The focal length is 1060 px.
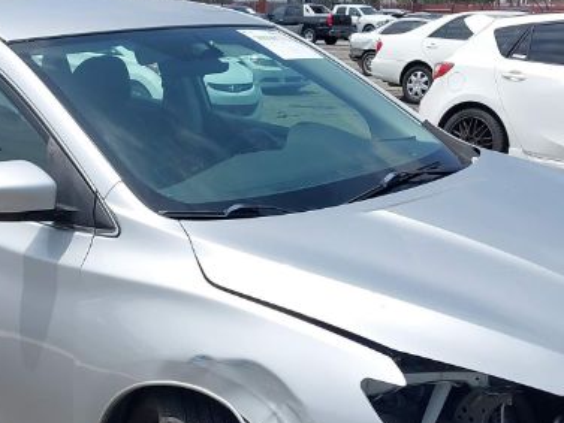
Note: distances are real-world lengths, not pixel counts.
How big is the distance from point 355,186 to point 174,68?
2.48ft

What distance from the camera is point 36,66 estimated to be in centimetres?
332

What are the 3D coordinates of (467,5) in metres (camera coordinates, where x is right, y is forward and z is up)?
(9.83, 58.35, 10.94)

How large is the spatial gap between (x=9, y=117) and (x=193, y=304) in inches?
39.5

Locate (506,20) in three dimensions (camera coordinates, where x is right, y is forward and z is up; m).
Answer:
(2.03, 9.97, 1.73)

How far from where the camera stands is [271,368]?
256 cm

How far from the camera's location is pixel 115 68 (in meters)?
3.47

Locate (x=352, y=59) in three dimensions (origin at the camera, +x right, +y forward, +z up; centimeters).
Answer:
(178, 2772, 388)

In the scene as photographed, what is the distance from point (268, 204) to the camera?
3.10 meters

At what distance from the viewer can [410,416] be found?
8.79ft

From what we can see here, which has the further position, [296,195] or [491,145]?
[491,145]

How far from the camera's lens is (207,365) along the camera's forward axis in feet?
8.73

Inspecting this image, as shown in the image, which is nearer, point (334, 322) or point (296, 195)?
point (334, 322)

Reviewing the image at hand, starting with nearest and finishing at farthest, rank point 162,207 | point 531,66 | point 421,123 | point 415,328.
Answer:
1. point 415,328
2. point 162,207
3. point 421,123
4. point 531,66

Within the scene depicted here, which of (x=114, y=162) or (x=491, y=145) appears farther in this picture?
(x=491, y=145)

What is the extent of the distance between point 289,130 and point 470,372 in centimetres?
131

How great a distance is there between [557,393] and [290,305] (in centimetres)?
66

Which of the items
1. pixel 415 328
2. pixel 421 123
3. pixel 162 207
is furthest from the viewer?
pixel 421 123

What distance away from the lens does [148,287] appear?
9.26 ft

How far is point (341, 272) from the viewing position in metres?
2.69

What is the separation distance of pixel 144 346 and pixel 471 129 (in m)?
7.38

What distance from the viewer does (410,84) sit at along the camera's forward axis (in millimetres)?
17443

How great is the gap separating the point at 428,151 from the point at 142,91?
3.58 ft
